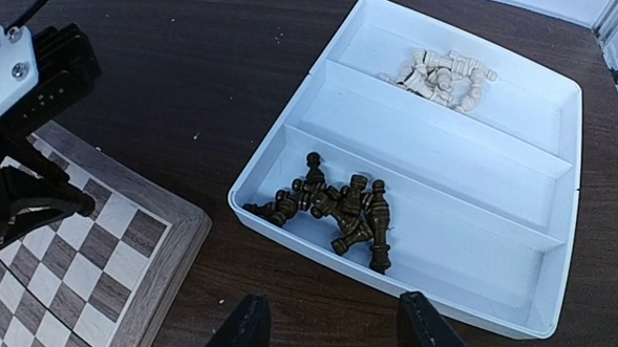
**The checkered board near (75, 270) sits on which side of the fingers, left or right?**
left

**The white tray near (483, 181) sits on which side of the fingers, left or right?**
right

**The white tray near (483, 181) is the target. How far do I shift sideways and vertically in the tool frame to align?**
5.5 in right / 3.4 in down

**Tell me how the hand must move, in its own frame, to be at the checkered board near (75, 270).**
8.0 in left / 4.3 in down / 3.4 in forward

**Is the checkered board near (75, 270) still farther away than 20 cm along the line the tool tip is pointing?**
no

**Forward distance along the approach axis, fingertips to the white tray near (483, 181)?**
7.6 in

